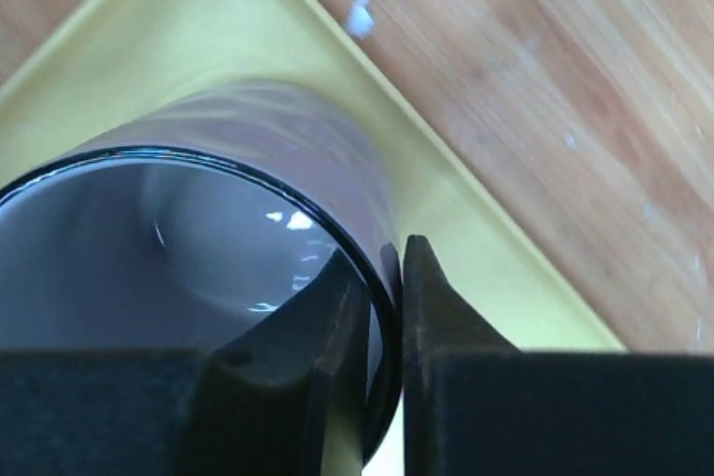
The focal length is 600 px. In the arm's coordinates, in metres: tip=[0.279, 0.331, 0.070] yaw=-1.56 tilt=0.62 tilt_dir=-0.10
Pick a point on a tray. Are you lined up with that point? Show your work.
Tray: at (197, 14)
Where the gripper would land if lowered vertically: (383, 197)
Gap right in the picture: about -0.055 m
Gap up in the picture: about 0.058 m
Picture right, in the arm's axes = (cos(yaw), sin(yaw)) = (cos(-1.56), sin(-1.56)) = (0.011, -1.000)
Picture up, in the arm's axes = (-sin(yaw), cos(yaw)) = (1.000, 0.011)
Move = gap right * picture right + gap up * picture up = -0.055 * (0.011, -1.000) + 0.058 * (1.000, 0.011) = (0.057, 0.056) m
Target = tip + move = (0.279, 0.331) + (0.057, 0.056) = (0.336, 0.387) m
Distance to move = sqrt(0.057^2 + 0.056^2) = 0.080 m
Lined up (within 0.02 m)? 0.080 >= 0.02, so no
